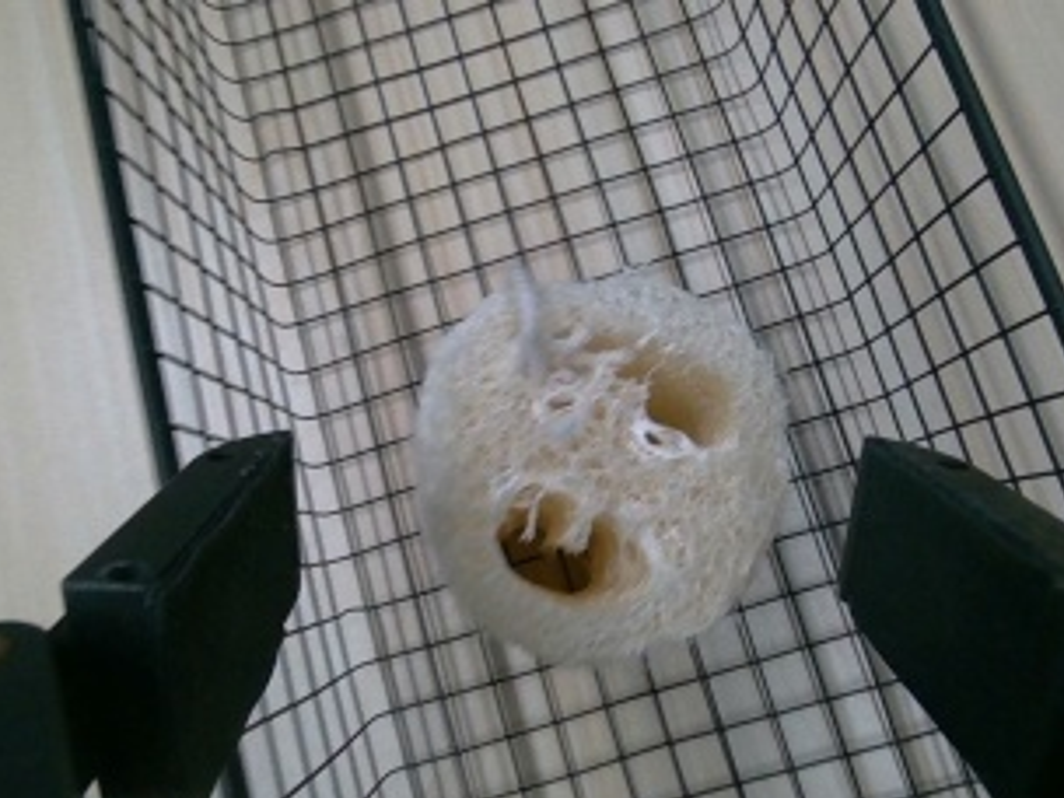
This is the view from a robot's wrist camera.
**the pale loofah sponge, width**
~5.7cm

**Judging from the image, how far is the basket at column 358, row 148 from the pale loofah sponge at column 603, row 432?**
~13.9cm

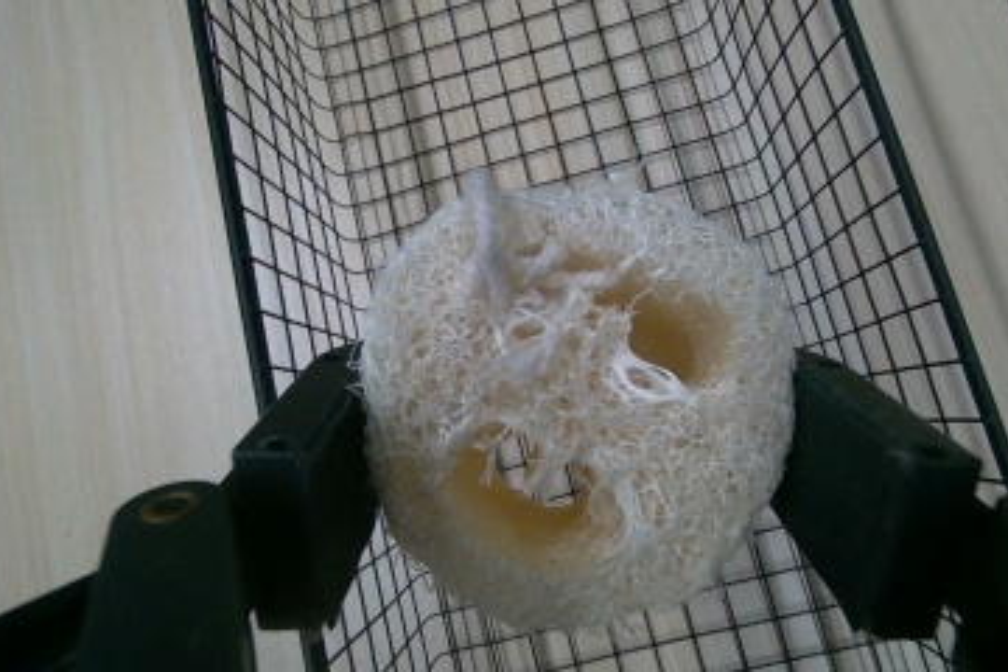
**Judging from the image, how far is the pale loofah sponge at column 575, row 351 from the basket at column 712, row 96?**
~17.2cm

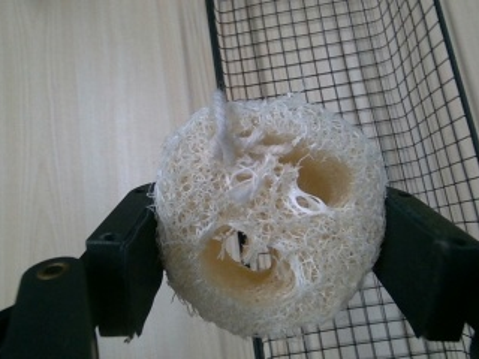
**Judging from the image, how far is the basket at column 357, row 53 from the pale loofah sponge at column 271, row 181?**
~25.5cm

